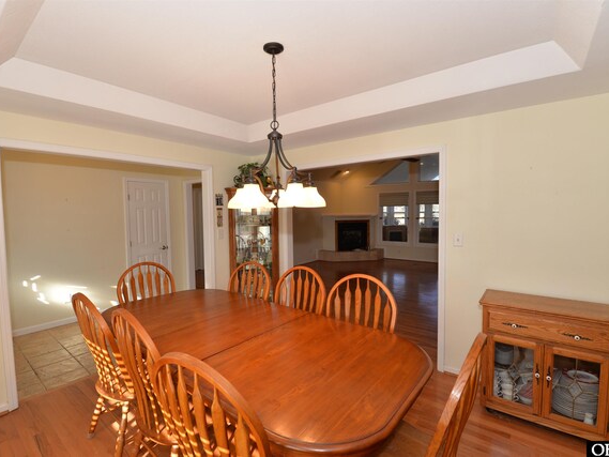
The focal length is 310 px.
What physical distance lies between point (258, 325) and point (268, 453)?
96 centimetres

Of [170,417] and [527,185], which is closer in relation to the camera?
[170,417]

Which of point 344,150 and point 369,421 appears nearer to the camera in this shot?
point 369,421

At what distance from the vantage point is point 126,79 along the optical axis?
222cm

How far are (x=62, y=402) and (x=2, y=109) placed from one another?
2244mm

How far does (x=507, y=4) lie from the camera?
59.0 inches

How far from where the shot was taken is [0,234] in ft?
7.38

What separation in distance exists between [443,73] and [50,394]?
12.8 ft

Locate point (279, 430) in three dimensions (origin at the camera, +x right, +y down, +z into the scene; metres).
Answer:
(-0.08, 0.64, 0.98)

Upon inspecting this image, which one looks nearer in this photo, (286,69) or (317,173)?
(286,69)

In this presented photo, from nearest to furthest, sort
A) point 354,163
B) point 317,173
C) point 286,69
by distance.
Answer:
1. point 286,69
2. point 354,163
3. point 317,173

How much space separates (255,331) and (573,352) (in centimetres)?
197

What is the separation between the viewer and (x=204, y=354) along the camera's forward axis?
58.0 inches

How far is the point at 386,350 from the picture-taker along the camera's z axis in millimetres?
1514

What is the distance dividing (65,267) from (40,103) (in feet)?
8.59

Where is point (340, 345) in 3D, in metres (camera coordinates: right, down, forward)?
(0.18, 0.59, 1.57)

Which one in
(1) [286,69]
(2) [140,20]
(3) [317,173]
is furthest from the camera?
(3) [317,173]

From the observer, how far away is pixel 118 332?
138 centimetres

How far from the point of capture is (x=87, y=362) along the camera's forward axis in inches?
119

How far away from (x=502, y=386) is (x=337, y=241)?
253 inches

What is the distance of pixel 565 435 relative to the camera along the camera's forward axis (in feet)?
6.71

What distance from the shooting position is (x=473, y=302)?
268cm

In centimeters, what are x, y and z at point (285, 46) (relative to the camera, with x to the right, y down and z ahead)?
(-12, -107, 182)
